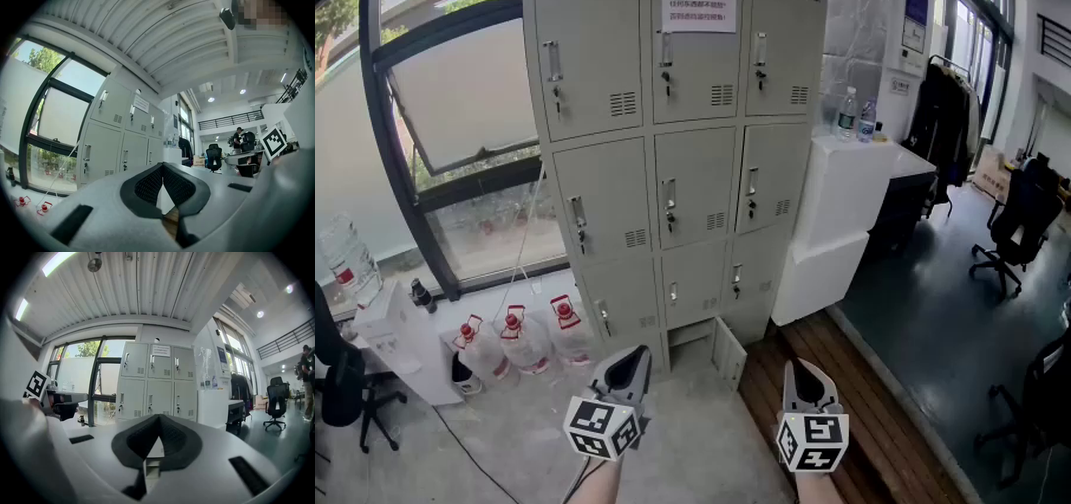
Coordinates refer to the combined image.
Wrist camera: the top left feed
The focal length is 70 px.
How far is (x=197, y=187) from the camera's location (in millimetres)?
48

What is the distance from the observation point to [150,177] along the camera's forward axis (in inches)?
2.95

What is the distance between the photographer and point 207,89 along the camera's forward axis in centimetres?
437.0

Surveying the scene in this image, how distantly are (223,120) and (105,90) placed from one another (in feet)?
24.289

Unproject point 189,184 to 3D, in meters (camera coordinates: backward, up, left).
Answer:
(-0.057, -0.056, -0.028)

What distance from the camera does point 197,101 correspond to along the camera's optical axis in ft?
18.045

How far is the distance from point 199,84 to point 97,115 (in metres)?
1.854

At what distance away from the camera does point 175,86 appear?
1.635m

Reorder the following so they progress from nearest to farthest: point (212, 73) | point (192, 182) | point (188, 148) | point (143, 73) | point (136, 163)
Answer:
point (192, 182), point (136, 163), point (212, 73), point (143, 73), point (188, 148)

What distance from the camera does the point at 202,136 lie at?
5.883 metres

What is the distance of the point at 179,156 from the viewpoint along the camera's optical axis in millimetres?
1242

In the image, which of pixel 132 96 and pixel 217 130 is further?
pixel 217 130

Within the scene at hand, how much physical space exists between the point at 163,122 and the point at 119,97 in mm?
703

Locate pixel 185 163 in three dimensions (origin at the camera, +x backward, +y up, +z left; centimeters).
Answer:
(-163.5, -91.4, -62.3)

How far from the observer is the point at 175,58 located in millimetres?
1163

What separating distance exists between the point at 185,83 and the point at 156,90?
0.750 metres

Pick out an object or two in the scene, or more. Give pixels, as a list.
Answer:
- person (237,139)

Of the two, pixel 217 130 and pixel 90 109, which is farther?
pixel 217 130
